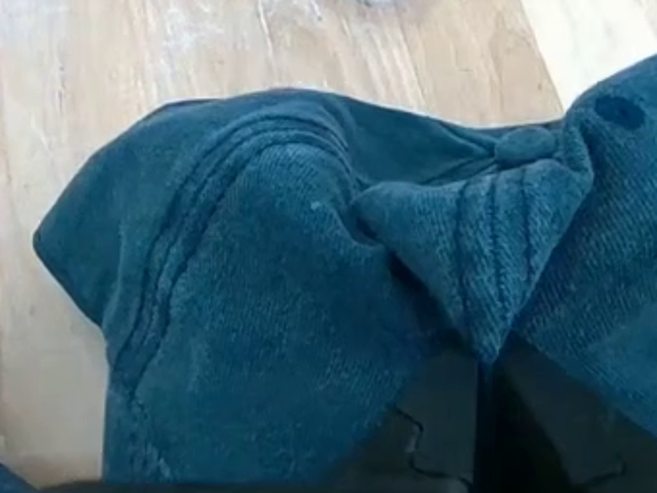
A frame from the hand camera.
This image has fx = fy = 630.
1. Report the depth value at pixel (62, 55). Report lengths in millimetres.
I'd say 226 millimetres.
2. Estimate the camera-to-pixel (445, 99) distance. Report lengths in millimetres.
217 millimetres or so.
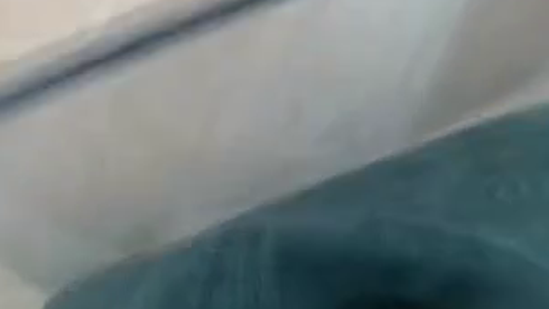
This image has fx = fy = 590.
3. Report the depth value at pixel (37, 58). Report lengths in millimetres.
I'd say 164 millimetres.
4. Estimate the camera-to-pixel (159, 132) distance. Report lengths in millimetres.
159 millimetres or so.
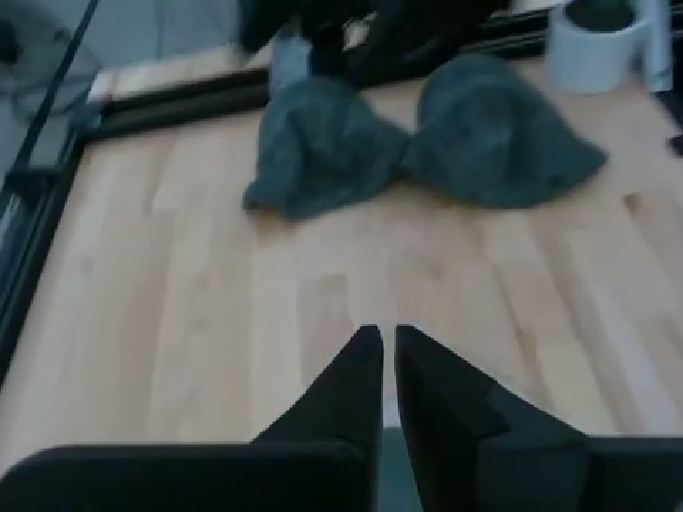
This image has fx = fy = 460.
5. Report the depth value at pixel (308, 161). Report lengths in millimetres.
I'd say 502 millimetres.
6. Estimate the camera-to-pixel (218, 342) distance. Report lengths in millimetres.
437 millimetres or so.
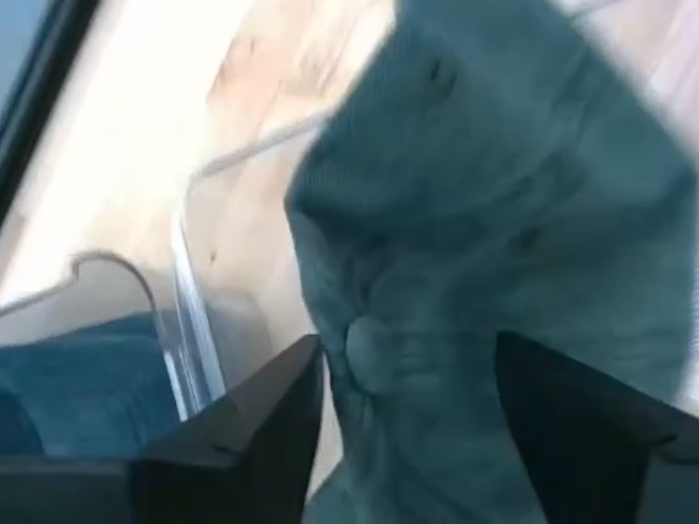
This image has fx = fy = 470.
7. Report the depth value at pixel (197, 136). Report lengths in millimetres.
I'd say 309 millimetres.
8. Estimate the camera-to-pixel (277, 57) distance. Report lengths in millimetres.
299 millimetres or so.
